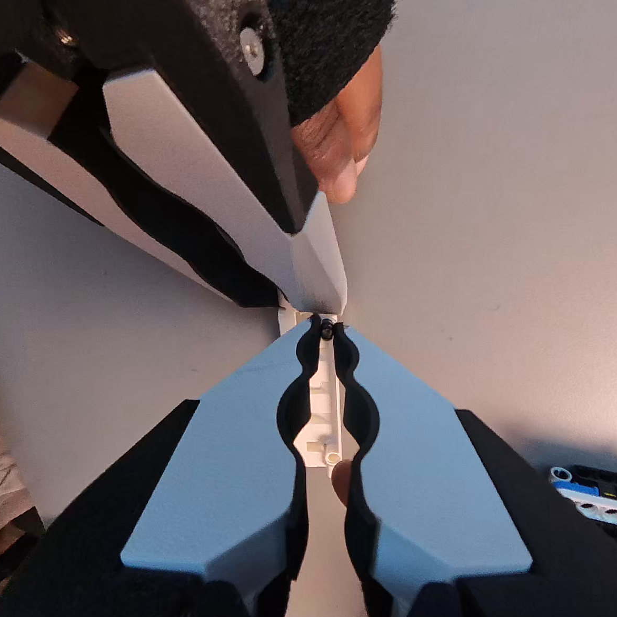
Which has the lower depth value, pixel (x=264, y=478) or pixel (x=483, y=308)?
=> Pixel (x=264, y=478) is in front.
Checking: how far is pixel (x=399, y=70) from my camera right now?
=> 137 mm from the camera.
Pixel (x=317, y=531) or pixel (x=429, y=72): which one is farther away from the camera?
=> Pixel (x=317, y=531) sits farther back.
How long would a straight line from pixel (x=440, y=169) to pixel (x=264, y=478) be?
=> My estimate is 112 mm.
